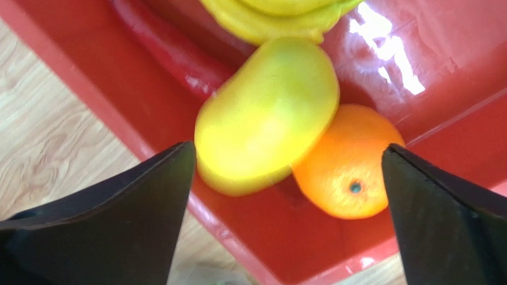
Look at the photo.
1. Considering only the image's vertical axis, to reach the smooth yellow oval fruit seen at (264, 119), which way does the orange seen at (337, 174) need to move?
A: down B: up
B: up
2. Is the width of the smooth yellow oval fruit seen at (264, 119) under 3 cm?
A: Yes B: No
B: No
